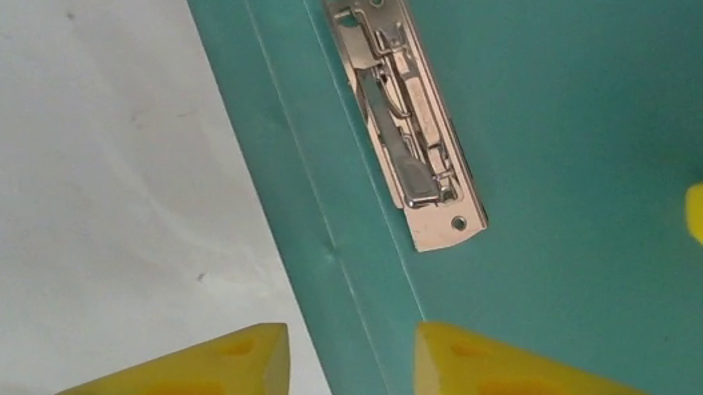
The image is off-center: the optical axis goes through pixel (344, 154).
Q: quick one: x, y, z of the shiny silver clip from the camera in m? axes x right, y down, z forward.
A: [0.028, -0.001, 0.191]
